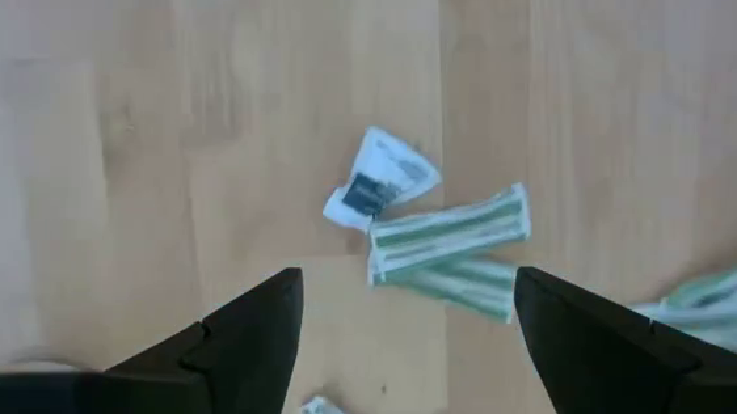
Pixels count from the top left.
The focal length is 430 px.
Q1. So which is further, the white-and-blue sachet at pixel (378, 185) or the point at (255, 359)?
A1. the white-and-blue sachet at pixel (378, 185)

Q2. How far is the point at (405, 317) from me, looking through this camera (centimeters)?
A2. approx. 24.0 cm

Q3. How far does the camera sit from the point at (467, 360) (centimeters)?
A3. approx. 24.2 cm

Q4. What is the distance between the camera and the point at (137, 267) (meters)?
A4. approx. 0.238 m

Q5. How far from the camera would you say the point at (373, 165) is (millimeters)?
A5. approx. 226 mm

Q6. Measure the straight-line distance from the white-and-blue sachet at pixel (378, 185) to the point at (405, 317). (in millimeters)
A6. approx. 77 mm

